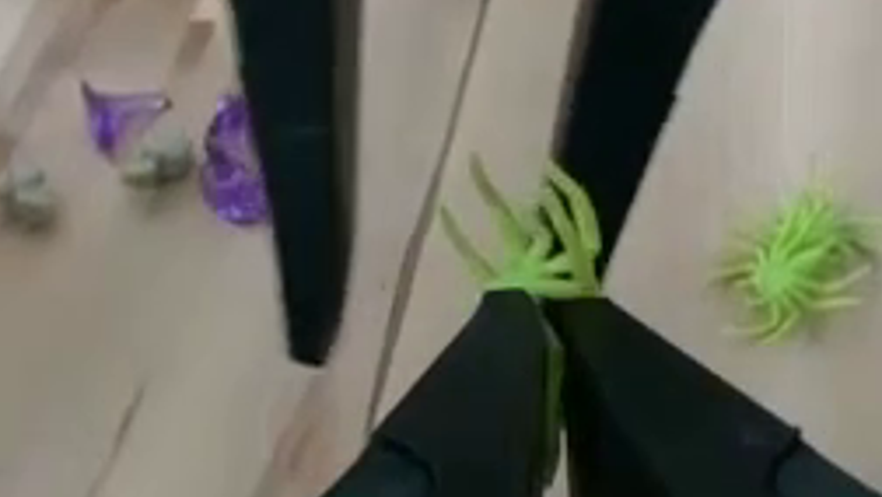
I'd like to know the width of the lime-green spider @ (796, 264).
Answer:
1.0 in.
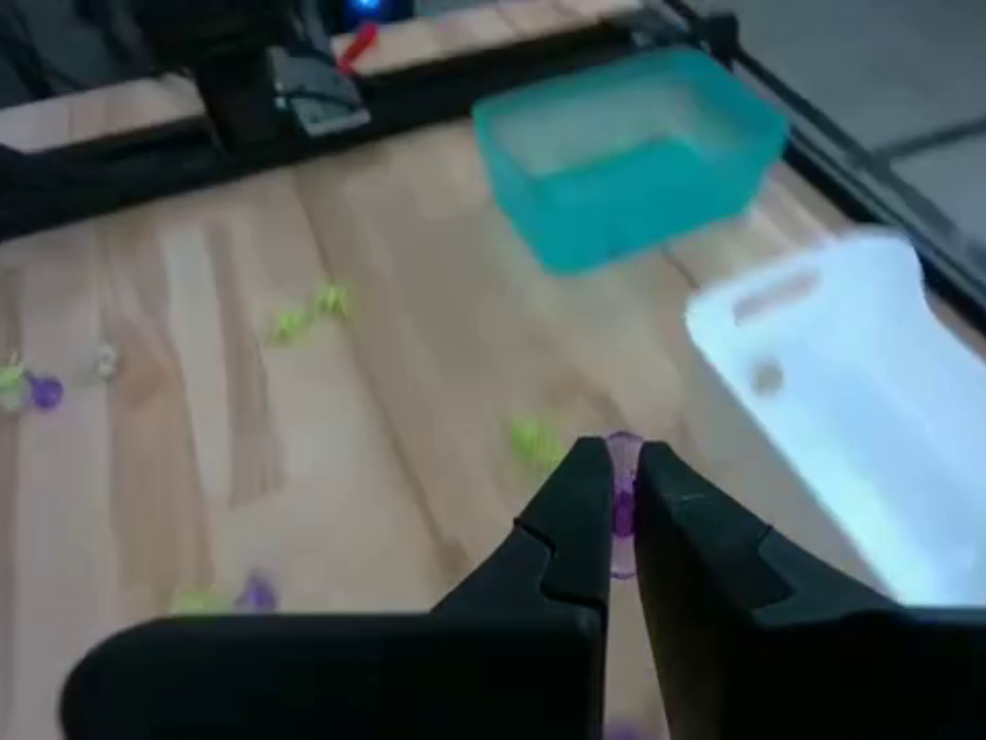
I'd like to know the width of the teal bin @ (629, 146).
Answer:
7.6 in.
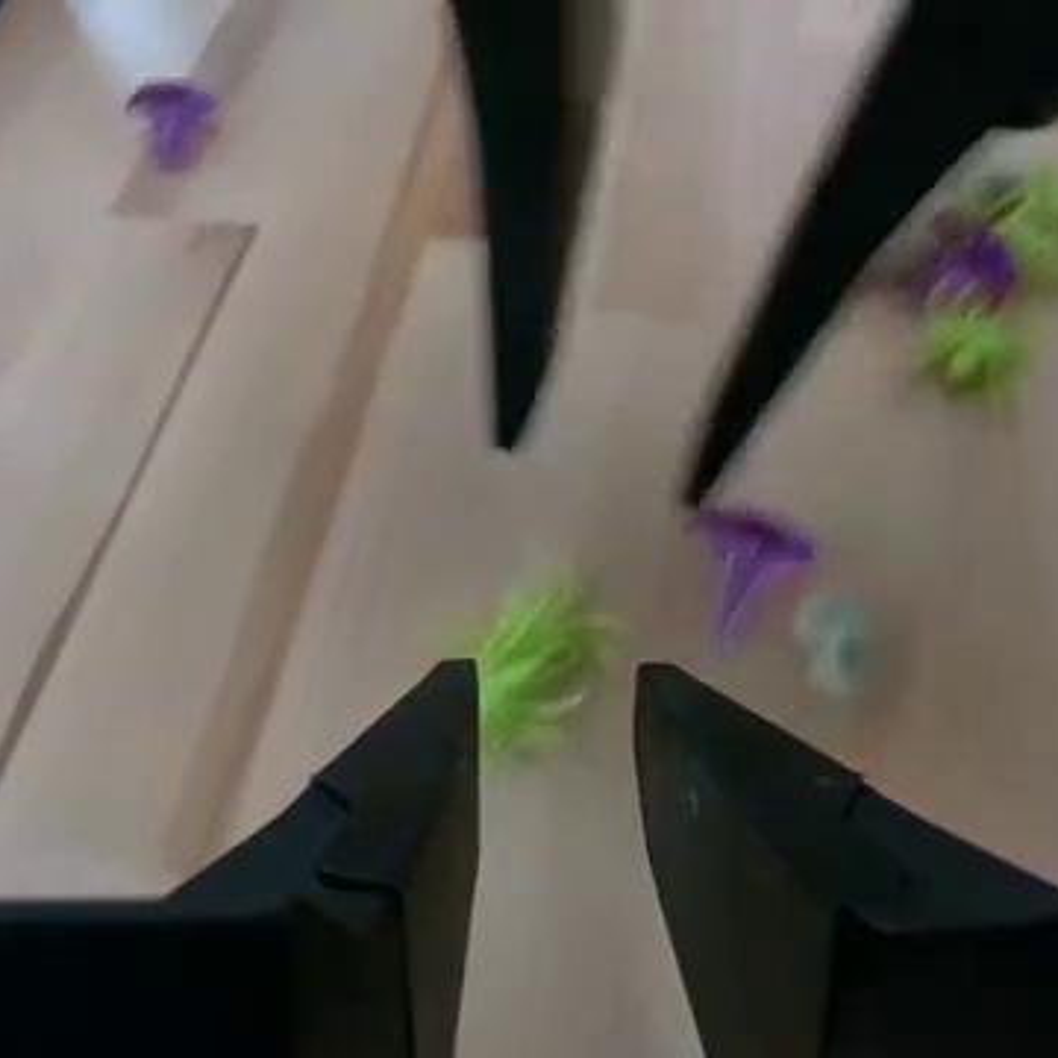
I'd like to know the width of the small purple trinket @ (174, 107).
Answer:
0.9 in.
